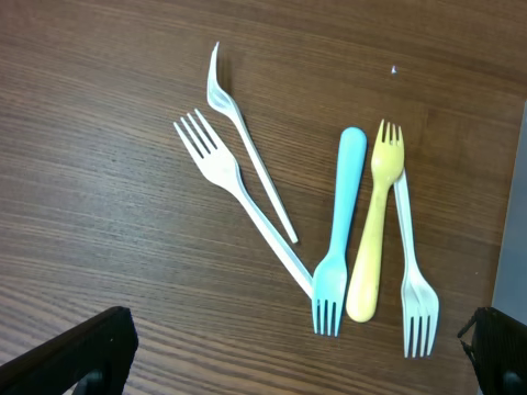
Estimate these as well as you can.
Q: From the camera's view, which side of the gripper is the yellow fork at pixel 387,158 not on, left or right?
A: Left
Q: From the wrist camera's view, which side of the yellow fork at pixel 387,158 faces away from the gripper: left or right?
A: Right
